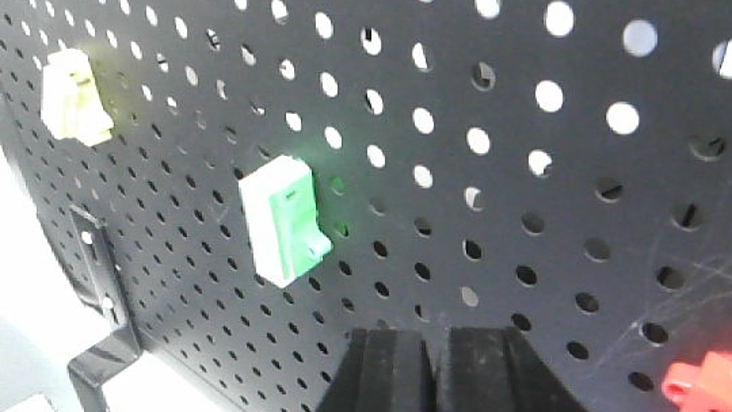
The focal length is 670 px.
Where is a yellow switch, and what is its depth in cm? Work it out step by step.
Pixel: (73, 113)
Endpoints: (51, 54), (87, 145)
Size in the image = √((87 − 51)² + (145 − 54)²) = 98 px
True size ≈ 3.8 cm
Distance from the camera = focal length × true size / size in the image = 670 × 3.8 / 98 = 26.0 cm
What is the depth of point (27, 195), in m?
0.42
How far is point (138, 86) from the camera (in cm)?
25.8
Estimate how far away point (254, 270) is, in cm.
26.7
